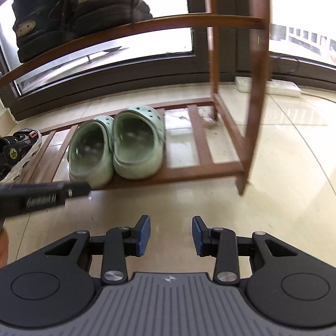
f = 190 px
sensor-to-spot at pixel column 92, row 229 distance (cm): 27.7
the spot at pixel column 157, row 118 range from camera (cm): 29.7
the spot at pixel column 135, row 159 camera distance (cm): 25.4
excess range of the spot at pixel column 294, row 75 relative to the spot at pixel column 86, row 301 (cm): 50.0
camera range to the spot at pixel column 234, row 98 (cm): 51.8
viewer distance to the spot at pixel column 276, row 204 (cm): 26.6
estimated 3D distance, the spot at pixel column 294, row 75 to the spot at pixel column 135, row 159 (cm): 67.7
